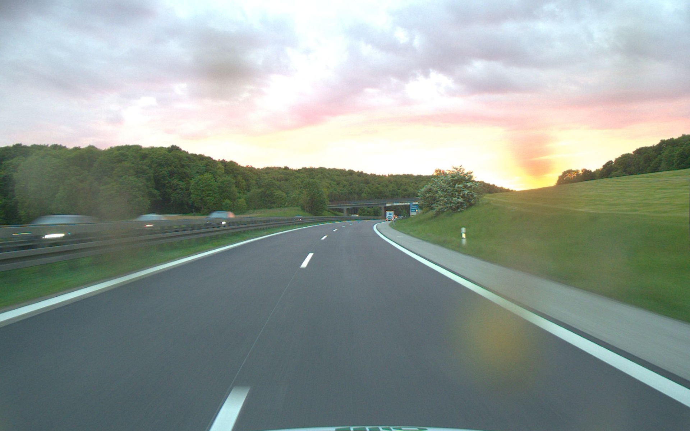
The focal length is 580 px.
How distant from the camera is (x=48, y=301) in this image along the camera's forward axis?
966cm

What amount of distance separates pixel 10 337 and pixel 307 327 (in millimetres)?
3628

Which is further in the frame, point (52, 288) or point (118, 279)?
point (118, 279)

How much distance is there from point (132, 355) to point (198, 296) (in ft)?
14.0

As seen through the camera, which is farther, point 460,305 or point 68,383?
point 460,305

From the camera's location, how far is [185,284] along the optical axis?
1216 cm

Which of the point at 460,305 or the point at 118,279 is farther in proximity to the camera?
the point at 118,279

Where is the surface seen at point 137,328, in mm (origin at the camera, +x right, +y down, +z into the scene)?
(-2762, 1436, 7499)

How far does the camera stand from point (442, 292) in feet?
37.1

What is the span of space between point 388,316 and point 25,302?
5939 mm

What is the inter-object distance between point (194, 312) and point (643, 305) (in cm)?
737

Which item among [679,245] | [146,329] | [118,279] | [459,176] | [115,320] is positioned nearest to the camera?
[146,329]

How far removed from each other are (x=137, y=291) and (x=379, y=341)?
6.15 metres

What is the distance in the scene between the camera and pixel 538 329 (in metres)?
7.73

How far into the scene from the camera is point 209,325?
25.8ft

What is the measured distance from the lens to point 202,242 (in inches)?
1022

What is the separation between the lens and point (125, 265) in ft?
48.8

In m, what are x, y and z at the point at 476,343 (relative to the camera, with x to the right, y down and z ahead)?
(1.50, 1.50, 6.94)

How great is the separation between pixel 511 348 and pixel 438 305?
3045 mm

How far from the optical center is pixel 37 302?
9.45 meters

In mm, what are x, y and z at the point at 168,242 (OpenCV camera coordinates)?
(-7326, 1184, 23366)

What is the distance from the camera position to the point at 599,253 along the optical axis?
636 inches

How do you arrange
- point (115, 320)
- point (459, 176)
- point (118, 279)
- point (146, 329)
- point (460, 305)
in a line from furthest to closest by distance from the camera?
1. point (459, 176)
2. point (118, 279)
3. point (460, 305)
4. point (115, 320)
5. point (146, 329)
